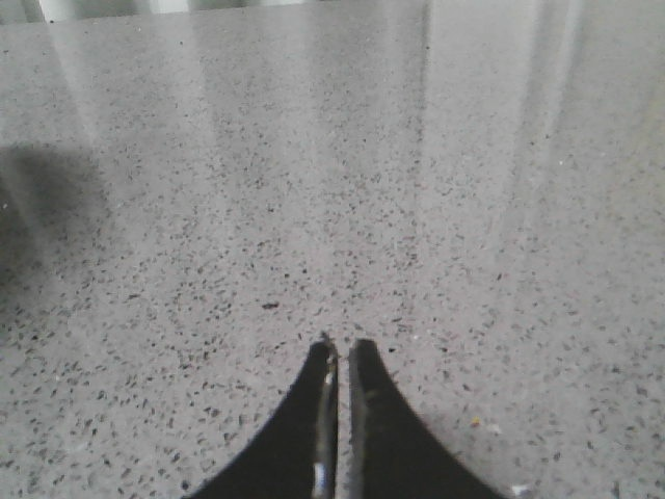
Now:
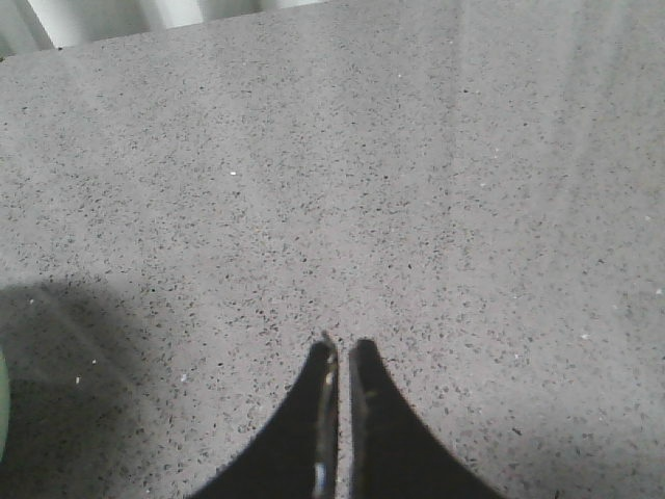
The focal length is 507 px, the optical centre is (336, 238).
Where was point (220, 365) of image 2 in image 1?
[161, 197]
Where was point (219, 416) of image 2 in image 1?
[152, 229]
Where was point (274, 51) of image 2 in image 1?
[254, 28]
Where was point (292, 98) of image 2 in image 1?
[266, 51]
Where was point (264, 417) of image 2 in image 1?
[200, 229]
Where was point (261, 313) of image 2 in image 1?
[210, 167]
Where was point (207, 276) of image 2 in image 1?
[160, 145]
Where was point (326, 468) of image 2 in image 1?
on the gripper
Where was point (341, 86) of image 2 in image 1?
[313, 46]
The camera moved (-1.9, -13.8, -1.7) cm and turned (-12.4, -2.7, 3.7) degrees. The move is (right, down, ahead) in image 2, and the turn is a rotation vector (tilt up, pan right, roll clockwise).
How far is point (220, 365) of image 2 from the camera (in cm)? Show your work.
Same point in image 1: (161, 197)
Lens distortion: small
With the camera's turn undone = (161, 197) rotated by (12.4, 2.7, -3.7) degrees = (175, 96)
Shift in y = 96 − 365 = -269 px
Pixels from centre = 96 − 238 = -142 px
Depth = (focal length × move down − pixels from centre × move ahead) / shift = (507 × (-13.8) − (-142) × (-1.7)) / (-269) = (-6996.6 − 241.4) / (-269) = -7238 / (-269) = 26.9 cm
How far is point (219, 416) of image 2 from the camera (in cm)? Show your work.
Same point in image 1: (152, 229)
Lens distortion: small
With the camera's turn undone = (152, 229) rotated by (12.4, 2.7, -3.7) degrees = (171, 130)
Shift in y = 130 − 416 = -286 px
Pixels from centre = 130 − 238 = -108 px
Depth = (focal length × move down − pixels from centre × move ahead) / shift = (507 × (-13.8) − (-108) × (-1.7)) / (-286) = (-6996.6 − 183.6) / (-286) = -7180.2 / (-286) = 25.1 cm
